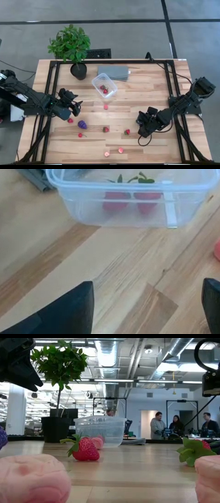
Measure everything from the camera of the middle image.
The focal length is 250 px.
[request] Work out how far the point at column 53, row 197 is from the camera's viewpoint. I need it in cm. Tell me briefly.
[reply] Along the camera's viewing axis, the point at column 53, row 197 is 34.6 cm out.
[request] Work out how far the point at column 106, row 315 is from the camera's viewpoint. I need it in cm. Tell me briefly.
[reply] Along the camera's viewing axis, the point at column 106, row 315 is 25.9 cm out.
[request] Work out how far the point at column 202, row 196 is from the camera's viewpoint. I need it in cm. Tell me briefly.
[reply] Along the camera's viewing axis, the point at column 202, row 196 is 24.7 cm out.
